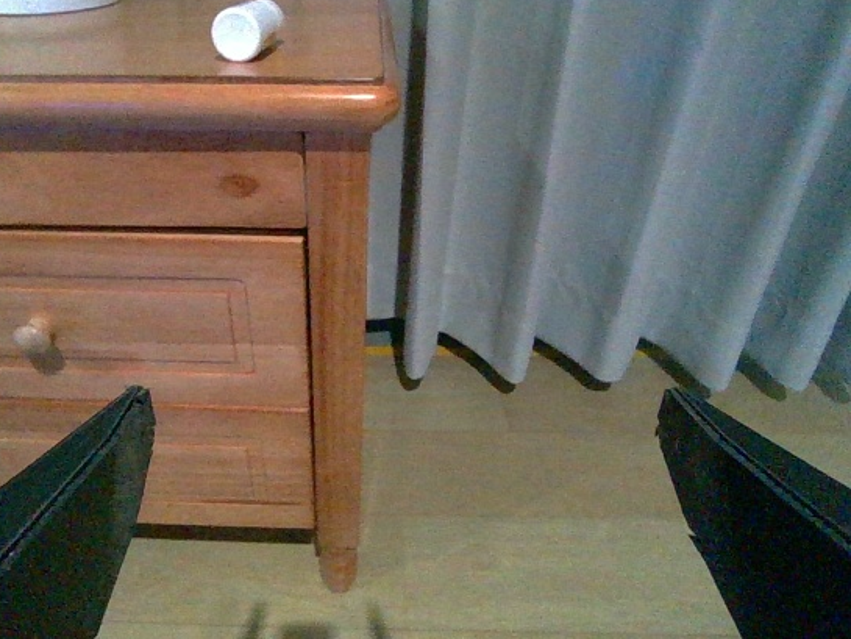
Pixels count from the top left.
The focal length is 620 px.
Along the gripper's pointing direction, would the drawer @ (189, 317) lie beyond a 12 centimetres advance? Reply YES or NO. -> YES.
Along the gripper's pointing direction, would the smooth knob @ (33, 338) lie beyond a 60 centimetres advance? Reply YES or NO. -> NO.
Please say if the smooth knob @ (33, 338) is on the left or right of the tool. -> I'd say left.
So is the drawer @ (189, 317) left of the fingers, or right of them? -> That's left.
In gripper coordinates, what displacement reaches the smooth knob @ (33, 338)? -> Move the gripper 23.0 centimetres to the left, 18.6 centimetres down and 27.2 centimetres forward.
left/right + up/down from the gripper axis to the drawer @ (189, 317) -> The sideways and vertical offset from the gripper's axis to the drawer @ (189, 317) is 12.1 centimetres to the left and 17.4 centimetres down.
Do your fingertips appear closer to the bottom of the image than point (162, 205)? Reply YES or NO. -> YES.
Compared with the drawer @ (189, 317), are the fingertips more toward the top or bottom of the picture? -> The fingertips are closer to the bottom edge than the drawer @ (189, 317).
